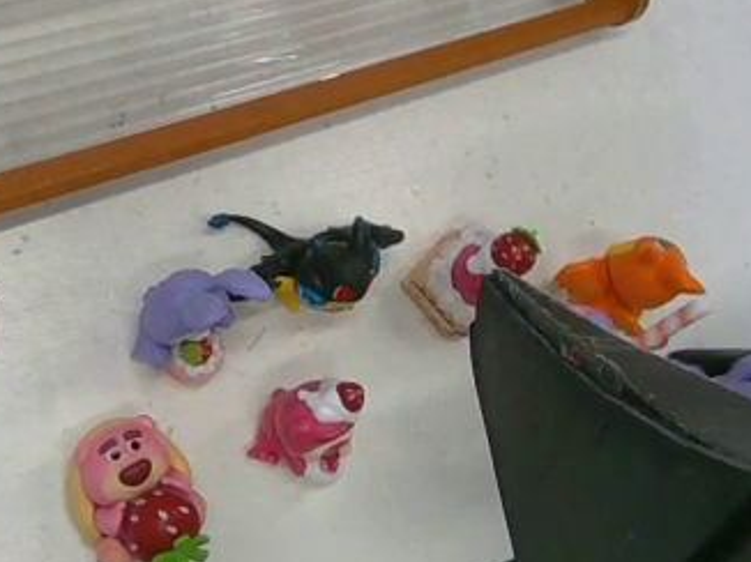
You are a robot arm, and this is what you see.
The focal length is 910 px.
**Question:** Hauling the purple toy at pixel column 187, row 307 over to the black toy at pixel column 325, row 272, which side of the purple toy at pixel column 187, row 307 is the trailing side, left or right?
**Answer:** left

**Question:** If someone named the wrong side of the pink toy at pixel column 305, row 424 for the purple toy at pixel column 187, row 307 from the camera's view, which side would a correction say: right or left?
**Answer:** left

